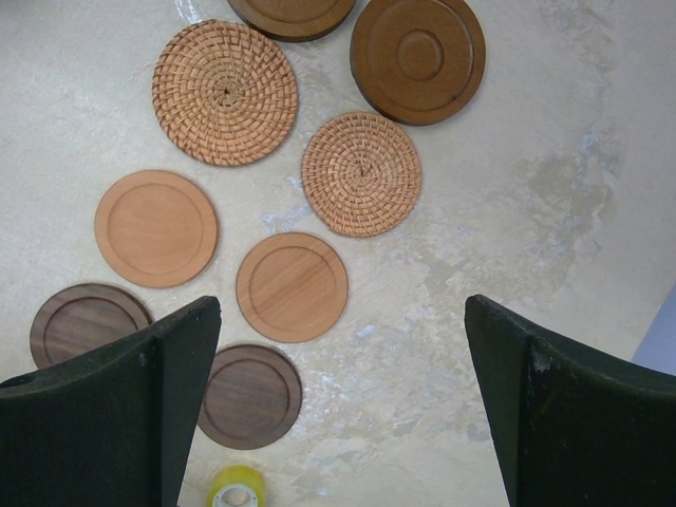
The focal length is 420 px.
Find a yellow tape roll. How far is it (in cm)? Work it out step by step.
Pixel: (238, 486)
Edges: (211, 486), (263, 486)
Apparent size = 263 - 211 = 52 px
Actual size ≈ 4.2 cm
Distance from the camera = focal length * actual size / apparent size = 420 * 4.2 / 52 = 33.9 cm
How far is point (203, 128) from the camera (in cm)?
31.4
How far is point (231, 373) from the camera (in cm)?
33.9
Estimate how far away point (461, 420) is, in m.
0.376
